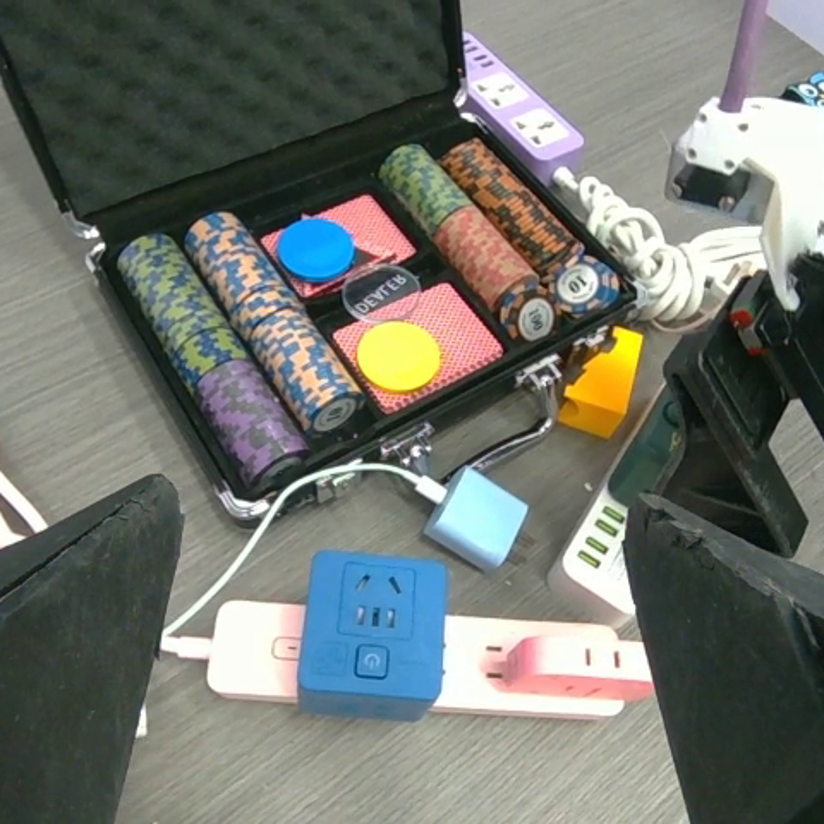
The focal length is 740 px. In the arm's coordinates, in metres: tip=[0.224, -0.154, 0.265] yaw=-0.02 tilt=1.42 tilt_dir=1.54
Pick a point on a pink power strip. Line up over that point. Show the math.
Pink power strip: pixel (517, 668)
Spot straight below the gripper: (365, 683)
Offset right in the image ≈ 0.069 m
Offset up in the image ≈ 0.011 m
Image right, in the arm's axes = (cos(yaw), sin(yaw)) = (cos(-0.02), sin(-0.02)) = (1.000, -0.020)
Image up, in the arm's axes = (-sin(yaw), cos(yaw)) = (0.020, 1.000)
Move = offset right · image right + offset up · image up = 0.069 · (1.000, -0.020) + 0.011 · (0.020, 1.000) = (0.069, 0.010) m
New position = tip + move = (0.224, -0.154) + (0.069, 0.010) = (0.293, -0.144) m
Length of the move = √(0.069² + 0.010²) = 0.070 m
Lined up before moving (within 0.02 m)? 0.070 ≥ 0.02, so no
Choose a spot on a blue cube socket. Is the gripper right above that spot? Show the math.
Blue cube socket: pixel (371, 651)
Spot straight below the gripper: (365, 683)
Offset right in the image ≈ 0.003 m
Offset up in the image ≈ 0.012 m
Image right, in the arm's axes = (cos(yaw), sin(yaw)) = (cos(-0.02), sin(-0.02)) = (1.000, -0.020)
Image up, in the arm's axes = (-sin(yaw), cos(yaw)) = (0.020, 1.000)
Move = offset right · image right + offset up · image up = 0.003 · (1.000, -0.020) + 0.012 · (0.020, 1.000) = (0.003, 0.012) m
New position = tip + move = (0.224, -0.154) + (0.003, 0.012) = (0.227, -0.142) m
Length of the move = √(0.003² + 0.012²) = 0.012 m
Lined up (within 0.02 m)? 0.012 < 0.02, so yes
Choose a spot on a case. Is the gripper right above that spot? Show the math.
Case: pixel (203, 107)
Spot straight below the gripper: (365, 683)
Offset right in the image ≈ -0.115 m
Offset up in the image ≈ 0.346 m
Image right, in the arm's axes = (cos(yaw), sin(yaw)) = (cos(-0.02), sin(-0.02)) = (1.000, -0.020)
Image up, in the arm's axes = (-sin(yaw), cos(yaw)) = (0.020, 1.000)
Move = offset right · image right + offset up · image up = -0.115 · (1.000, -0.020) + 0.346 · (0.020, 1.000) = (-0.108, 0.348) m
New position = tip + move = (0.224, -0.154) + (-0.108, 0.348) = (0.116, 0.194) m
Length of the move = √((-0.108)² + 0.348²) = 0.364 m
Lined up (within 0.02 m)? 0.364 ≥ 0.02, so no
